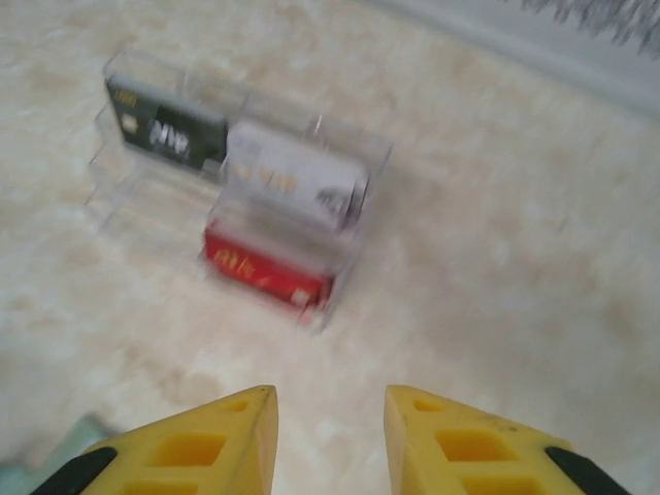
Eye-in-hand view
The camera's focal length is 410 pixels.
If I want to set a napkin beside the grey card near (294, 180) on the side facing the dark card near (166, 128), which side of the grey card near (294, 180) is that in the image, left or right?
Left.
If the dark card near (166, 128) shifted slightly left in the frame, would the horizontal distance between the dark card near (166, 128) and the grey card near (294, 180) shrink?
No.
